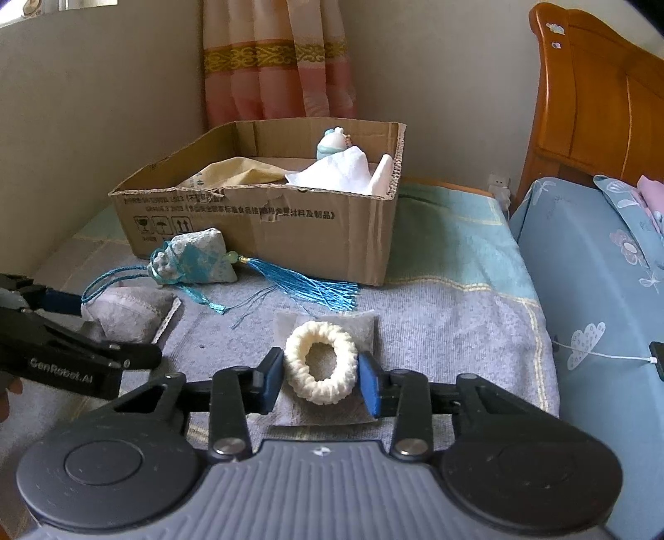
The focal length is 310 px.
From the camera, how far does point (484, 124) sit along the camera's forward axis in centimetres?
84.5

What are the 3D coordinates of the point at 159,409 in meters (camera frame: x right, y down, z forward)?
(-0.042, 0.032, 0.067)

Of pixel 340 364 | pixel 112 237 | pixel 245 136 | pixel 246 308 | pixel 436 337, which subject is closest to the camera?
pixel 340 364

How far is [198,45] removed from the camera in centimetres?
52.7

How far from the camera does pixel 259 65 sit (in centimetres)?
54.7

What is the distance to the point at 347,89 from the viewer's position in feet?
2.31

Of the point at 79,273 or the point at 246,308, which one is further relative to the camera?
the point at 79,273

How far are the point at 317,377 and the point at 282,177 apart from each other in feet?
0.90

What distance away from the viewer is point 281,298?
231 millimetres

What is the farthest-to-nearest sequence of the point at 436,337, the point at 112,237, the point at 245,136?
the point at 245,136
the point at 112,237
the point at 436,337

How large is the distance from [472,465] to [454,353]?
14.7cm

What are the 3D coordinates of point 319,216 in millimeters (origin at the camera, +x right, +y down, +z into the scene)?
(-1, -45, 201)

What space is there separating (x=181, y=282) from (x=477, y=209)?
329 mm

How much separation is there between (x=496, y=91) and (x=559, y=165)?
0.32 meters

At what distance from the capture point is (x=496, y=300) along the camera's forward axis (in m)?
0.21

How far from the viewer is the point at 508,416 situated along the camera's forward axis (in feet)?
0.20

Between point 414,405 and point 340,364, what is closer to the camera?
point 414,405

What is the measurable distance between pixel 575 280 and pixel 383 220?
0.60m

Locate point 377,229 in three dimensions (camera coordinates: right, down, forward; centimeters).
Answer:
(3.7, -3.6, 19.8)

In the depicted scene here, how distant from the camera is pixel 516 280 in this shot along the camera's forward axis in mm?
233

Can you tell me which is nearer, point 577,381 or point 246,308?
point 246,308

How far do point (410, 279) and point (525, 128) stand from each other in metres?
1.01

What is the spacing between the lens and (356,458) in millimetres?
54
